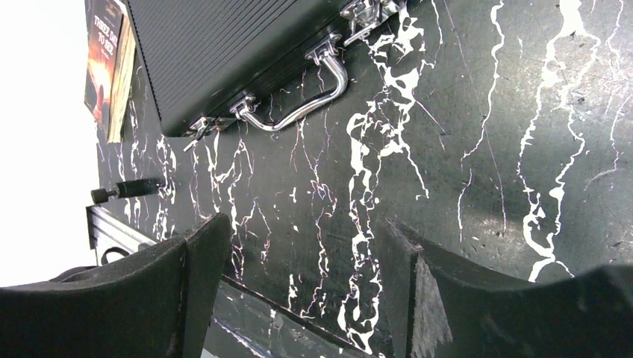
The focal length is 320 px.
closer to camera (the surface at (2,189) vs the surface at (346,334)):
The surface at (346,334).
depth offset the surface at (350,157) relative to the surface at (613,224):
3.9 in.
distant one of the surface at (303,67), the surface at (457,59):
The surface at (303,67).
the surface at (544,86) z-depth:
7.6 in.
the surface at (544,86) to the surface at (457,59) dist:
2.2 in.
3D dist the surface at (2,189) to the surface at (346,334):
25.3 in.
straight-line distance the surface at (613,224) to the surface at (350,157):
7.0 in.
